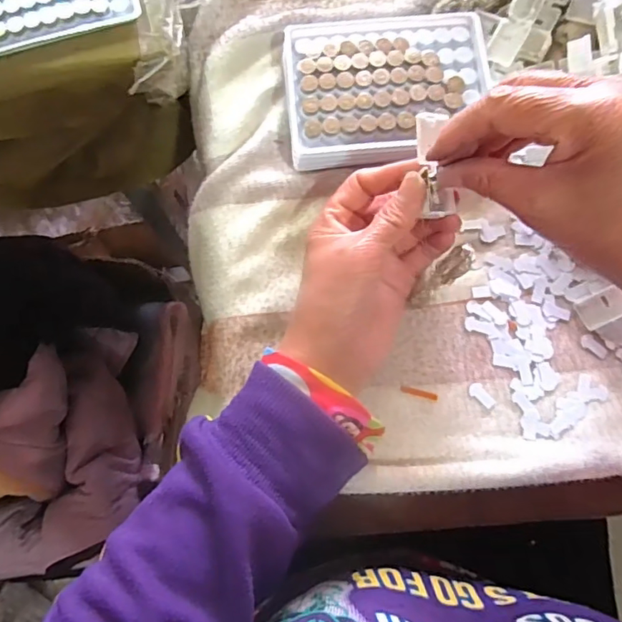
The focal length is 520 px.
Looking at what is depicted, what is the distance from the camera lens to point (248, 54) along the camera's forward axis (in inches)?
14.09

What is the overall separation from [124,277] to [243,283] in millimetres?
485

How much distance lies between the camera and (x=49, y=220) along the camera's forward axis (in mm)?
893

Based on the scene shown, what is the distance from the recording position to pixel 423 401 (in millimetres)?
322

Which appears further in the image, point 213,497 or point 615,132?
point 213,497

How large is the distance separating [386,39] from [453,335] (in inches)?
7.70

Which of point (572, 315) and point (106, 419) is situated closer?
point (572, 315)

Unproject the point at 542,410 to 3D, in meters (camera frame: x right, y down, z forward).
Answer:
(0.137, 0.059, 0.324)

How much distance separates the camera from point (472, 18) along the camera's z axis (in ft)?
1.149

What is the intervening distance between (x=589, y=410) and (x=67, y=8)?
417mm

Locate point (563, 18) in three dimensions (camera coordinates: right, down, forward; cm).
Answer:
(16.3, -19.1, 34.9)

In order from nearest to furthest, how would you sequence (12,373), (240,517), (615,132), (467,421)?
(615,132) → (240,517) → (467,421) → (12,373)

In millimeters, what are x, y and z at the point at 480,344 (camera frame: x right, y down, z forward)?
(104, 21, 332)

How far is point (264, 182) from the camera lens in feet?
1.114

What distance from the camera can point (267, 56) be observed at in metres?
0.361

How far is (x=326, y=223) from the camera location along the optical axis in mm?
301

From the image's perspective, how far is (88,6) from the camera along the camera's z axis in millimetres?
325

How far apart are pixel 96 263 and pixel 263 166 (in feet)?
1.589

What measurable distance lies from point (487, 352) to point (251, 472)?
0.540ft

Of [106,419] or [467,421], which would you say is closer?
[467,421]

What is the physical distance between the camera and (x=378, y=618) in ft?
0.843

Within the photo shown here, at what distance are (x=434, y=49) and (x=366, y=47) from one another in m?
0.046

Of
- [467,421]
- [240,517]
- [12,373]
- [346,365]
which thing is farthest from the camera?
[12,373]
